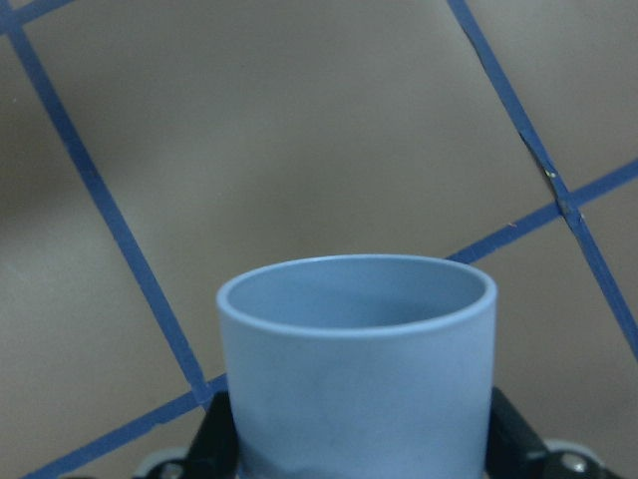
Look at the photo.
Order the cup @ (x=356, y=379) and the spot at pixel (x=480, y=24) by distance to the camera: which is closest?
cup @ (x=356, y=379)
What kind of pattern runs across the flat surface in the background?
Blue lines cross it to form a grid of large squares.
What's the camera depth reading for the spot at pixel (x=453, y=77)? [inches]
10.9
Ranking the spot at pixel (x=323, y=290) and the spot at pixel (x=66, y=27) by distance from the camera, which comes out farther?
spot at pixel (x=66, y=27)
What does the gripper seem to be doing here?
It seems to be holding a cup above the surface, perhaps to move it or set it down.
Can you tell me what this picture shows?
A plain light blue cup is seen close up in front of the gripper, above a greyish-brown surface marked with blue lines.
